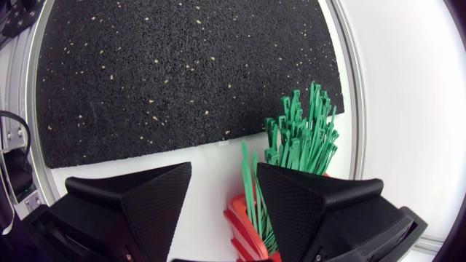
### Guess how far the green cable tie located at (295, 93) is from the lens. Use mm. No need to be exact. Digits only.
160

